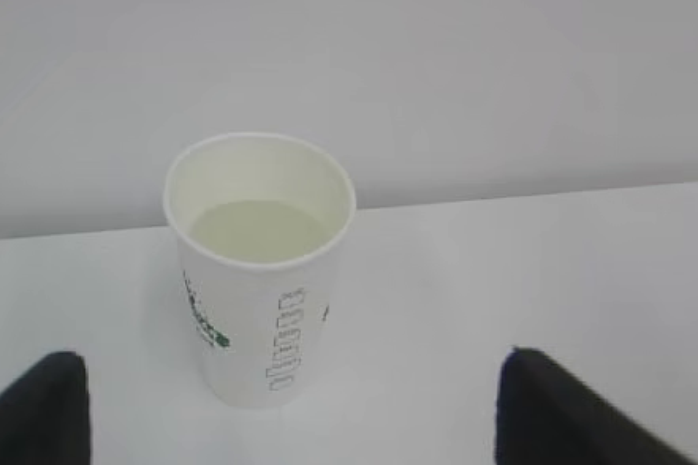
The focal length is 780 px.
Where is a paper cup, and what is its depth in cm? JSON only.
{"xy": [258, 312], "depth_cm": 32.5}
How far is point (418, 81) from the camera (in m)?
0.471
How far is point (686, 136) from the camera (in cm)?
53.8
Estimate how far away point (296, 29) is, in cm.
43.2
